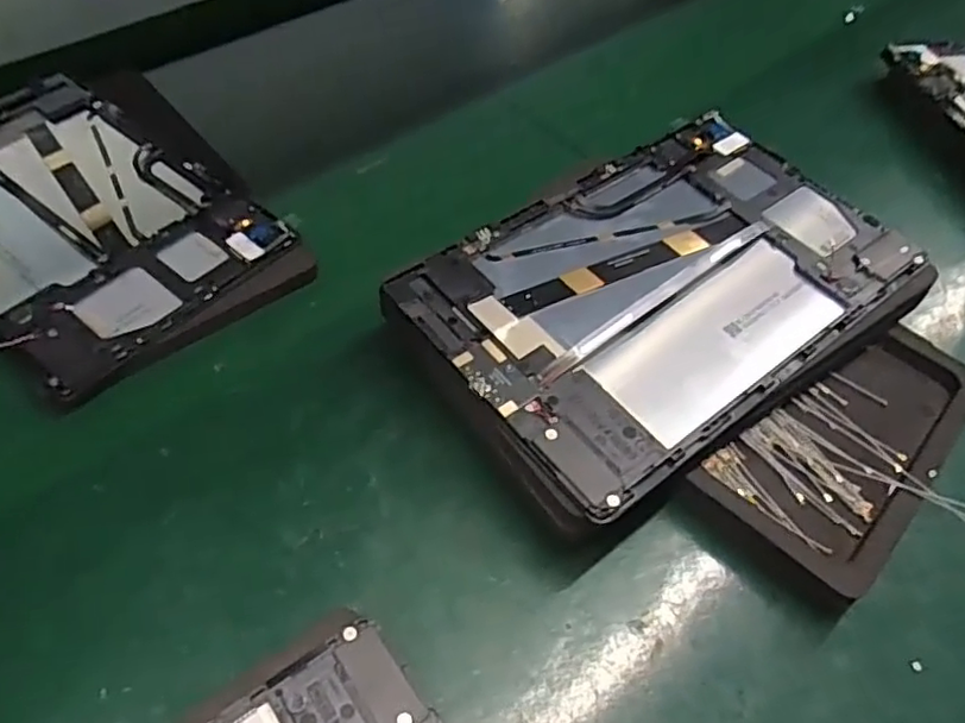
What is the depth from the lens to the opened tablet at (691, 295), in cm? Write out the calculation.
Edge pixels: (477, 434), (823, 188)
Physical span parallel to the image plane ≈ 20.7 cm
Span in the image = √((823 − 477)² + (434 − 188)²) = 425 px
Focal length ≈ 720 px
Depth = focal length × physical span / span in the image = 720 × 20.7 / 425 = 35.1 cm
